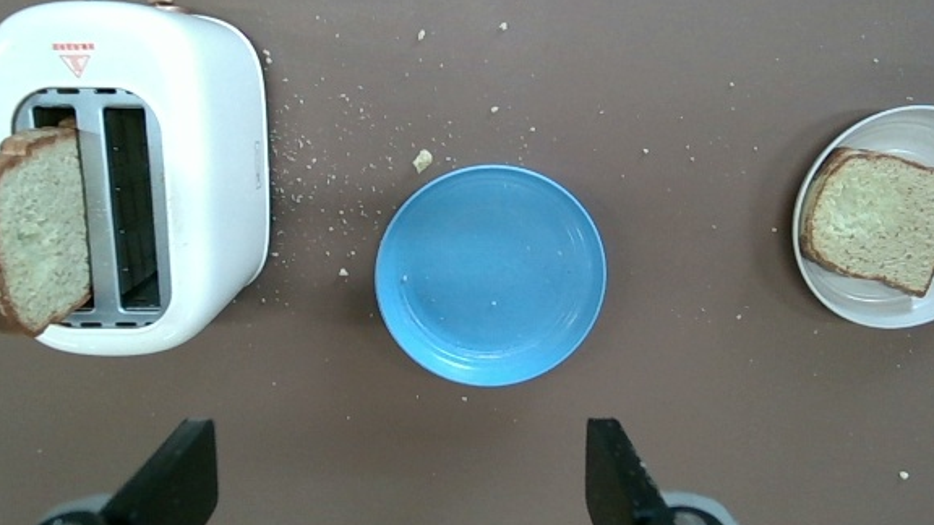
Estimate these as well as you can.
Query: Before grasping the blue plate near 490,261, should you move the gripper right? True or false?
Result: True.
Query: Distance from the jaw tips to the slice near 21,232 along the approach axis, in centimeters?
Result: 16.4
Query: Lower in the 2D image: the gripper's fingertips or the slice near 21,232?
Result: The gripper's fingertips.
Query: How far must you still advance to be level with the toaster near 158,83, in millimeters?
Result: 211
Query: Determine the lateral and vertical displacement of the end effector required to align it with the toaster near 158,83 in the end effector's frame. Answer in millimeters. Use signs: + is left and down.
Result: 157, -109
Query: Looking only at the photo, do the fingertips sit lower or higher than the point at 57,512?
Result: Higher.
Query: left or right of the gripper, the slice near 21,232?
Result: left
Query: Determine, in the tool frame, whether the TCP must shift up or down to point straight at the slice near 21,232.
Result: up
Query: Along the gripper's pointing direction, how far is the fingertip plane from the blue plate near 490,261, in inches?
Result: 15.3
